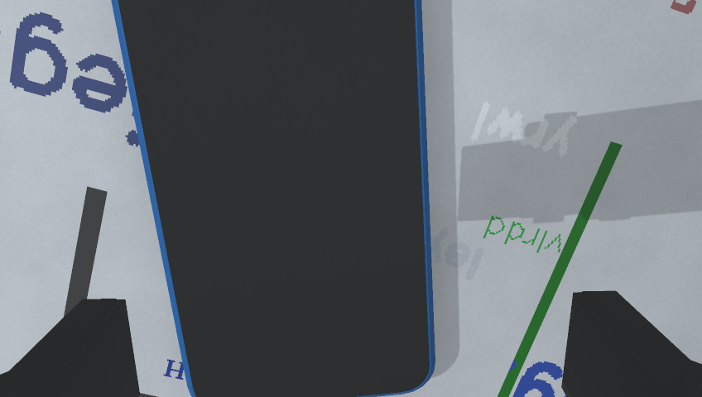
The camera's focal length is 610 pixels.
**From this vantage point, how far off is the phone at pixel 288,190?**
The phone at pixel 288,190 sits 6.1 inches from the camera.

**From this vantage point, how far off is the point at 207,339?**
The point at 207,339 sits 6.6 inches from the camera.

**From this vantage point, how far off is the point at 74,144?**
The point at 74,144 sits 6.1 inches from the camera.

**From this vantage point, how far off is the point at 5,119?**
The point at 5,119 sits 6.0 inches from the camera.

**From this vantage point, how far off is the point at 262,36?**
The point at 262,36 sits 5.6 inches from the camera.

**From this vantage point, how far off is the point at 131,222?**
The point at 131,222 sits 6.4 inches from the camera.

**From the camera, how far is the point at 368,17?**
Looking through the camera, the point at 368,17 is about 5.6 inches away.

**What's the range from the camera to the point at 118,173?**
The camera sees the point at 118,173 at a depth of 6.2 inches.

